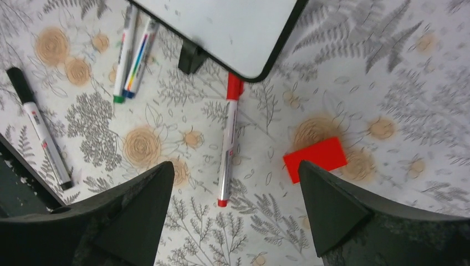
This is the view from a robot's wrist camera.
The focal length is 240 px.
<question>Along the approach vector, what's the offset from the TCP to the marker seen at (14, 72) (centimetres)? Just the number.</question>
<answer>13.1</answer>
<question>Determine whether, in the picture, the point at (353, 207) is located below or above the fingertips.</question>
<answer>Below</answer>
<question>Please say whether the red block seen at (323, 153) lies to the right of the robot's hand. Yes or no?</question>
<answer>Yes</answer>
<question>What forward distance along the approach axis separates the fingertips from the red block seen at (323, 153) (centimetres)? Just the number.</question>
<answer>3.9</answer>
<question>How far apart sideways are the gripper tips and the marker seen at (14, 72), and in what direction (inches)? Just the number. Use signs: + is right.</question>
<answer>-9.3</answer>
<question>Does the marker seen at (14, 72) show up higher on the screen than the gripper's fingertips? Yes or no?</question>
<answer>Yes</answer>
